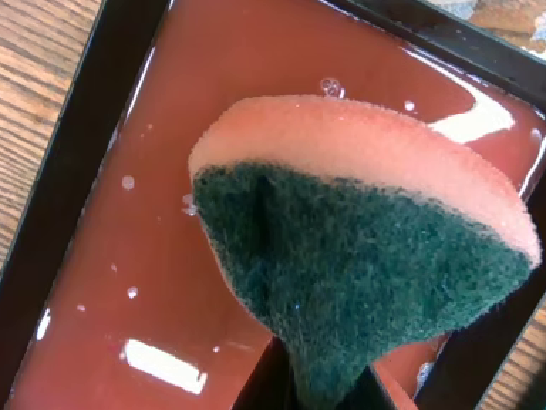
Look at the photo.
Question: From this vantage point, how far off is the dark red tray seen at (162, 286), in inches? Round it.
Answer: ~9 in

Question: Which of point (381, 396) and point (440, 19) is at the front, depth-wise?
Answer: point (381, 396)

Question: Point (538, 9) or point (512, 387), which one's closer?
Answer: point (538, 9)

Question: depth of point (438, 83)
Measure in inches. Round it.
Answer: ~7 in

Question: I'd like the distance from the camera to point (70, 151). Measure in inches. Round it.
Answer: ~7 in

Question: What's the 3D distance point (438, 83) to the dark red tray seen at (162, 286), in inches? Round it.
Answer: ~6 in

